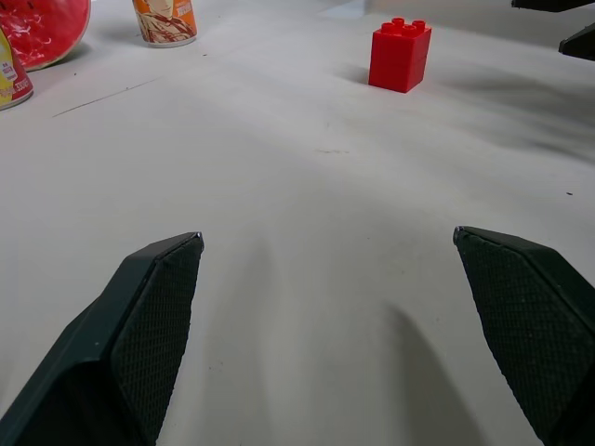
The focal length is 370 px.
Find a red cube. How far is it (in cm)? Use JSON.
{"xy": [400, 44], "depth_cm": 23.6}
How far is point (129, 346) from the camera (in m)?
0.06
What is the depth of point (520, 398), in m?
0.07
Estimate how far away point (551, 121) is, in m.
0.21
